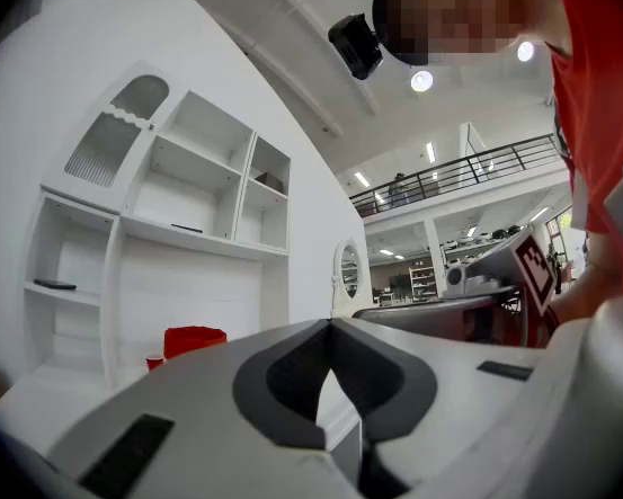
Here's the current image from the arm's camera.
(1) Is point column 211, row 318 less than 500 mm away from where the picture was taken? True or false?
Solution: false
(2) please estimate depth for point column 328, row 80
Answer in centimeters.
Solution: 225.4 cm
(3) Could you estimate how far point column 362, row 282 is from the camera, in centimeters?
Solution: 198.2 cm
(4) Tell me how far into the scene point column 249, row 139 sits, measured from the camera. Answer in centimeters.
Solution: 74.1 cm
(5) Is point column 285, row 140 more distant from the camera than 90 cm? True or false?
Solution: true
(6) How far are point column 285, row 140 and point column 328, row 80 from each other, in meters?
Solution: 2.306 m
